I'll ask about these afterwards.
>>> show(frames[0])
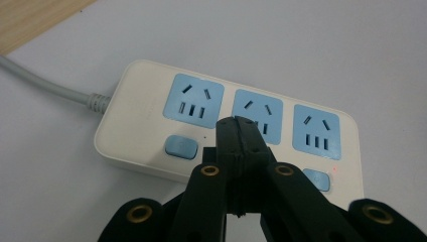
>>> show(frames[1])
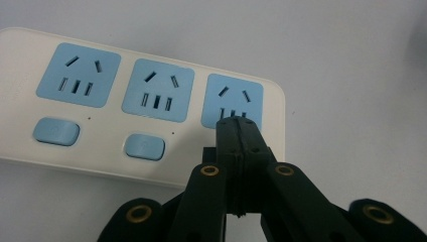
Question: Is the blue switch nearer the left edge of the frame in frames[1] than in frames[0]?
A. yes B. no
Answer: A. yes

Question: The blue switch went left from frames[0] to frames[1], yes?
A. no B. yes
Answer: B. yes

